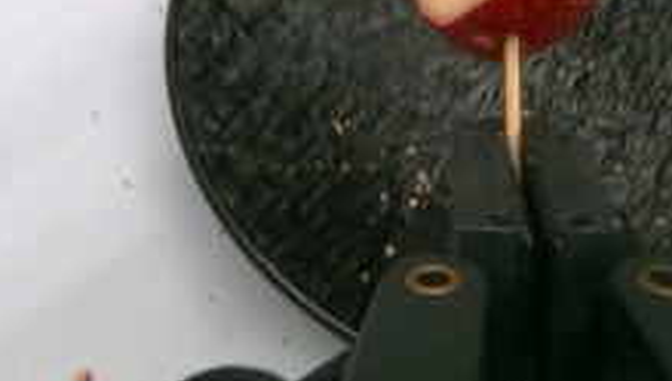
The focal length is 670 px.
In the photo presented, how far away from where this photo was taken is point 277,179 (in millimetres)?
160

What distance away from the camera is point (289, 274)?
0.146 m

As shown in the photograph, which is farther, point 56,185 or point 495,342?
point 56,185

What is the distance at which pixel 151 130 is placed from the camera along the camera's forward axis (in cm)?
18.9

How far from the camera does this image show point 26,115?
192 mm

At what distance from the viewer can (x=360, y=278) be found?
0.148m

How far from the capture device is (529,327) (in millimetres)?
82

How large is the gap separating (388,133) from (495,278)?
98 mm

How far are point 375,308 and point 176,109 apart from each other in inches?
4.27

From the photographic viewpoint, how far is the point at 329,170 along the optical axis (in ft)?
0.540

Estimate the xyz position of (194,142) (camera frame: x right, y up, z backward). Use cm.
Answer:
(-3.2, 1.1, -16.0)

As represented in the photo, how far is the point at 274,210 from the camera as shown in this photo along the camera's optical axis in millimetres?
155

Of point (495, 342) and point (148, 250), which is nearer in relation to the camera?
point (495, 342)

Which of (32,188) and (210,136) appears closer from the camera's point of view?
(210,136)

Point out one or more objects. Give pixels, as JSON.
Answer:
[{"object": "thin wooden skewer", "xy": [513, 96]}]

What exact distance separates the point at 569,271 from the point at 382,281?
0.022m

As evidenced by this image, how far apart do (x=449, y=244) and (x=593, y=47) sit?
0.129 metres

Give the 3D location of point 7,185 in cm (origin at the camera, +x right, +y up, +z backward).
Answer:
(-8.2, 0.2, -18.4)
